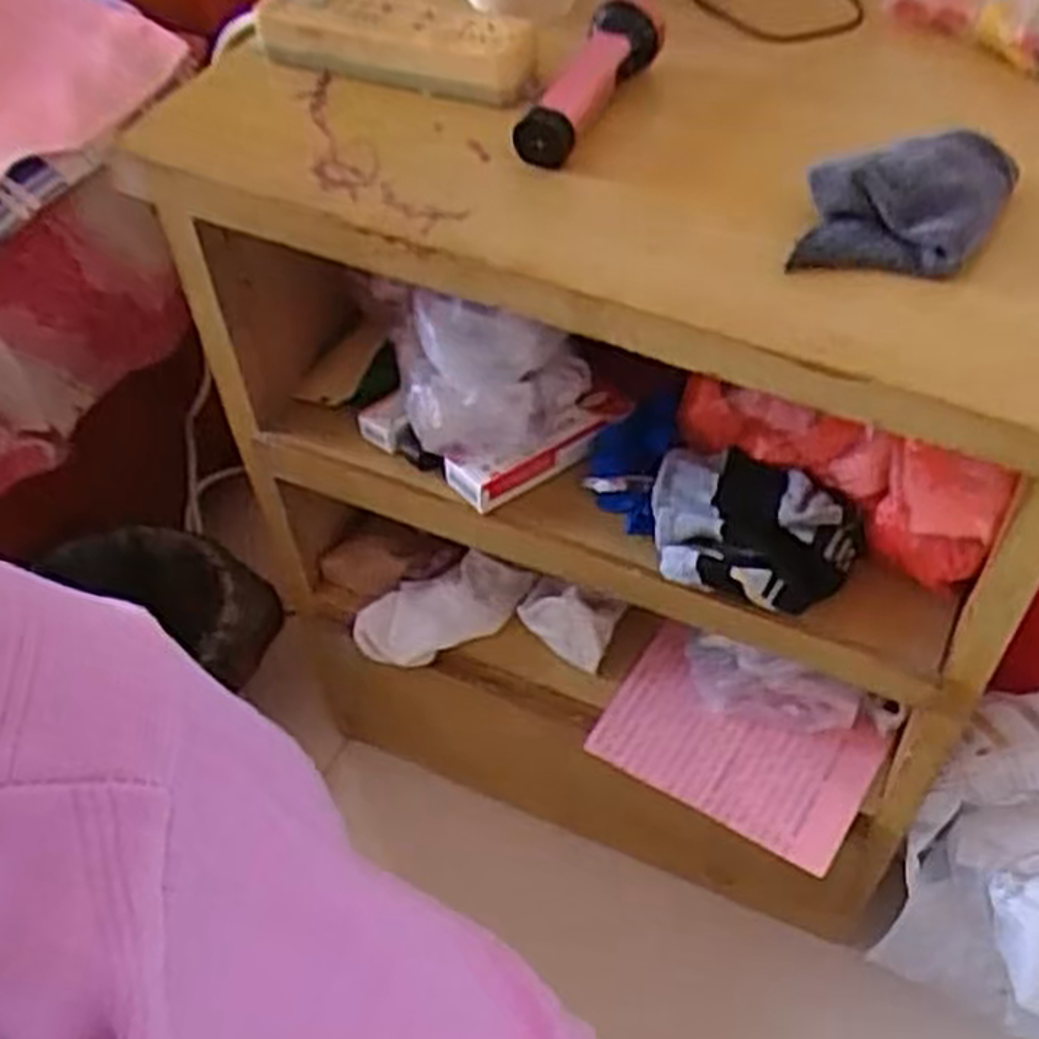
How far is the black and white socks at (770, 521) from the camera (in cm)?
71.8
